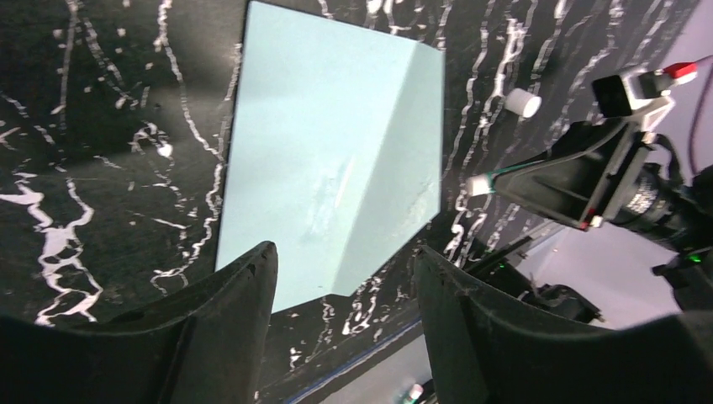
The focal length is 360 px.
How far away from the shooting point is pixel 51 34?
4.93 inches

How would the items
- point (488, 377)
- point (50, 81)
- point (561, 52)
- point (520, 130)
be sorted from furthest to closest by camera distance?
point (520, 130), point (561, 52), point (50, 81), point (488, 377)

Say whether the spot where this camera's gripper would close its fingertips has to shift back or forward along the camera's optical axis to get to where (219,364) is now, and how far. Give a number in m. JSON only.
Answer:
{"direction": "back", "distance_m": 0.063}

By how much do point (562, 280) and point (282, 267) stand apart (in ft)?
2.482

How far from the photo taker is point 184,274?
0.222 meters

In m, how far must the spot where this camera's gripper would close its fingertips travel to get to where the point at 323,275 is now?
0.166

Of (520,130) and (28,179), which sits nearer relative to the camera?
(28,179)

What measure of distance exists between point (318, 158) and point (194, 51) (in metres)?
0.096

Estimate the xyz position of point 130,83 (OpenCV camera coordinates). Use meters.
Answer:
(-0.090, -0.050, 0.148)

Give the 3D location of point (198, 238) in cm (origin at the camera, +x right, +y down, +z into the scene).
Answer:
(-8.9, 1.9, 21.2)

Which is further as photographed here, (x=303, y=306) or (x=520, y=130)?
(x=520, y=130)

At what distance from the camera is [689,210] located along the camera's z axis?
12.62 inches

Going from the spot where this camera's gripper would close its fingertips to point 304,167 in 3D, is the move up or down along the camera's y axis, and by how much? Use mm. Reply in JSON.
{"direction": "up", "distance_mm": 42}

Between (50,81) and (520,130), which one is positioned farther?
(520,130)

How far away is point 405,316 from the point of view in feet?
1.590

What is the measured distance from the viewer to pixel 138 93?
151mm

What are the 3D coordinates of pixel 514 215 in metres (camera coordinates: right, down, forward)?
(0.234, 0.014, 0.513)

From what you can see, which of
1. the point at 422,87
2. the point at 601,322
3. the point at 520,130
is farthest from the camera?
the point at 601,322

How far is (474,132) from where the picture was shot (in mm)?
325

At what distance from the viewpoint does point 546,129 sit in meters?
0.413

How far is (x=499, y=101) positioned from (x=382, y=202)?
5.51 inches

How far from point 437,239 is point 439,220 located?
0.032 meters

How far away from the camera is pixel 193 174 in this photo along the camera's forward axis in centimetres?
18.7

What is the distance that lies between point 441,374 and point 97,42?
166 millimetres

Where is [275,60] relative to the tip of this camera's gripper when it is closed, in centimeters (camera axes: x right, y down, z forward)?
(-3.4, -8.9, 2.8)

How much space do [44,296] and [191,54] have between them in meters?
0.139

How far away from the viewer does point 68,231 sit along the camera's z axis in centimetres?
16.6
